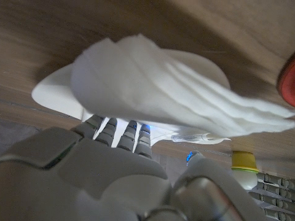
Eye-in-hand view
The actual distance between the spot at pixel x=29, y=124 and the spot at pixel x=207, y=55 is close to 562 mm.
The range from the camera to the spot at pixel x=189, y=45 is 96 mm.
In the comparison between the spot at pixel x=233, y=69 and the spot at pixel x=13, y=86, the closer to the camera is the spot at pixel x=233, y=69.
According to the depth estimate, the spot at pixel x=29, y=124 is 428 mm from the camera.
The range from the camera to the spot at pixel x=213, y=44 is 94 mm.
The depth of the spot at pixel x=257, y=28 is 83 mm.
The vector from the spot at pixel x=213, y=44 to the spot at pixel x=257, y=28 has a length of 21 mm.
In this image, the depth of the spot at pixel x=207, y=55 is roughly 101 mm.
